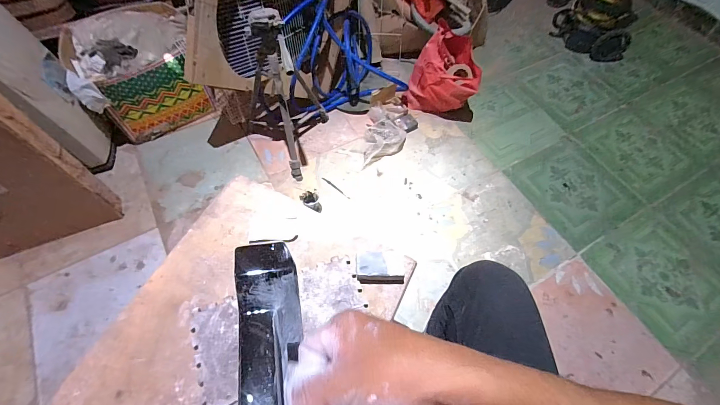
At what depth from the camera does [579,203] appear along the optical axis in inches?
47.26

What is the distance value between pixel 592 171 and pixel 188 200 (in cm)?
149.0

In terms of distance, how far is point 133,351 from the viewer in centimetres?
57.2

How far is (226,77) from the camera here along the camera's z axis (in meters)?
1.025

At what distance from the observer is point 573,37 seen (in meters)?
1.581

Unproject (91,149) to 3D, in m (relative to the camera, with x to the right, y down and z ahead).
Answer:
(-0.925, -0.183, 1.129)

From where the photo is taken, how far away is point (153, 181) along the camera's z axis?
1.173 meters

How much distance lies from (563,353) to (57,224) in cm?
158.5

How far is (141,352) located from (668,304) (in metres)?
1.413

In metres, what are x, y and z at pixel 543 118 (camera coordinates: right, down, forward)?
(0.776, -0.355, 1.384)

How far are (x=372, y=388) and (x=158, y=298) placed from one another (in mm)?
558

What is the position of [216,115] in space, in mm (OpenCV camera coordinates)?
(-588, -355, 1342)

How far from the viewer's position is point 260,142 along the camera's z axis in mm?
1292

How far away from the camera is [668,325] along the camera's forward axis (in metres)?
0.996

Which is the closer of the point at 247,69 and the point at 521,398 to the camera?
the point at 521,398

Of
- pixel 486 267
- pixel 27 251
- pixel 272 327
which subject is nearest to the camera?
pixel 272 327

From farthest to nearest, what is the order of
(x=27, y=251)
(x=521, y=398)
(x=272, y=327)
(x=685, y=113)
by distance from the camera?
(x=685, y=113) → (x=27, y=251) → (x=272, y=327) → (x=521, y=398)

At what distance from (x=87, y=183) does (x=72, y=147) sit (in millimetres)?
193

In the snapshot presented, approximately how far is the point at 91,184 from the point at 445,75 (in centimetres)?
122.6

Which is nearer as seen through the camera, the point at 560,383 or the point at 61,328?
the point at 560,383

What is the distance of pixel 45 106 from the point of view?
0.961 m

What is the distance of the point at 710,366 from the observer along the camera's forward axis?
3.118 ft

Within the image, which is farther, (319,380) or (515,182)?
(515,182)
